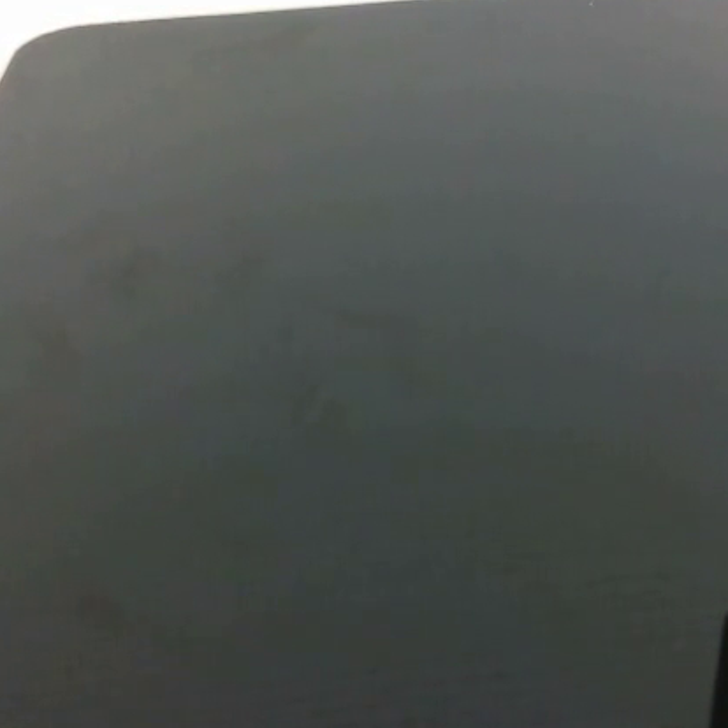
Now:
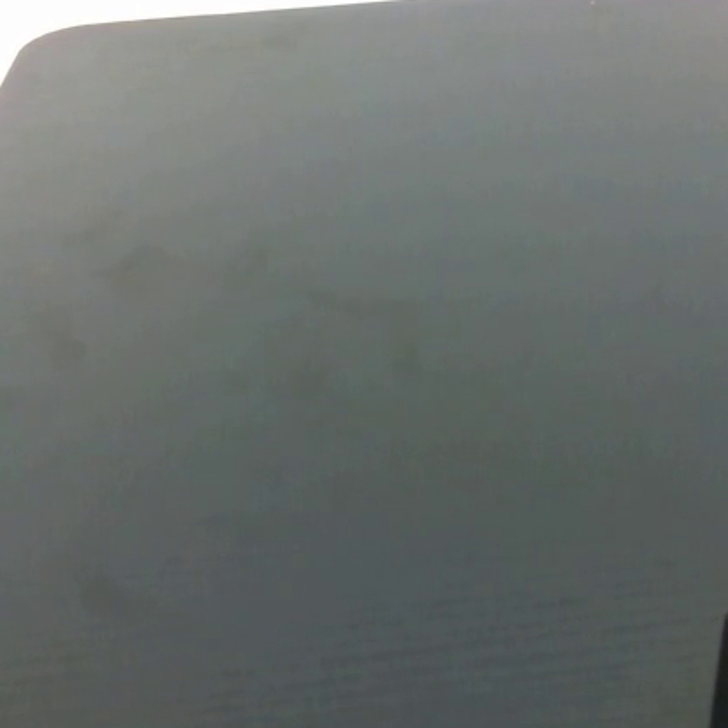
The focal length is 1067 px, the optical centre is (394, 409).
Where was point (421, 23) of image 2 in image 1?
[418, 25]
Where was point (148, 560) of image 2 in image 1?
[141, 572]
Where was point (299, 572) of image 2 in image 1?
[293, 585]
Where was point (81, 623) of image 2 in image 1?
[73, 637]
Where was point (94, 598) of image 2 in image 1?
[86, 612]
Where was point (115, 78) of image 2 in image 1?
[111, 80]
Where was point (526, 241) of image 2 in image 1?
[523, 248]
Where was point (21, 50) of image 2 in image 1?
[17, 51]
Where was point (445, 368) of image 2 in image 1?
[441, 377]
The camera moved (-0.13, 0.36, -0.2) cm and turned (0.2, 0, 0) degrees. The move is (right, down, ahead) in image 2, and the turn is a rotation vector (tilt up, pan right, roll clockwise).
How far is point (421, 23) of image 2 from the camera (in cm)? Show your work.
In image 1: (418, 25)
Lens distortion: small
Without the rotation = (418, 25) rotated by (-0.2, 0, 0) degrees = (418, 29)
Shift in y = 29 - 23 = 6 px, too small to triangulate
Estimated depth ≈ 54.3 cm
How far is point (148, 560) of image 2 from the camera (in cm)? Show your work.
In image 1: (141, 572)
Lens distortion: small
Without the rotation = (141, 572) rotated by (-0.2, 0, 0) degrees = (141, 576)
Shift in y = 576 - 560 = 16 px
Pixels from centre = 576 - 409 = 167 px
Depth = (focal length × move down - pixels from centre × move ahead) / shift = (1067 × 0.36 - 167 × (-0.2)) / 16 = (384.12 - (-33.4)) / 16 = 417.52 / 16 = 26.1 cm
